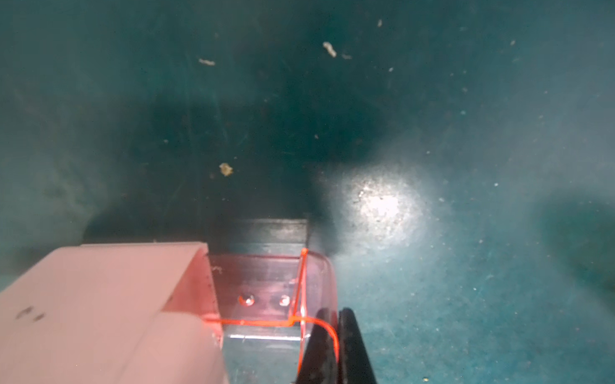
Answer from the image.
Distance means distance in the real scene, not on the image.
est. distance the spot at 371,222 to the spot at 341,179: 0.8 inches
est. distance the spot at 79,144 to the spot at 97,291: 1.8 inches
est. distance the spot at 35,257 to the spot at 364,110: 5.4 inches
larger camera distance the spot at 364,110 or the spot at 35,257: The spot at 35,257
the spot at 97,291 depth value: 3.5 inches
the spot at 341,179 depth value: 4.0 inches
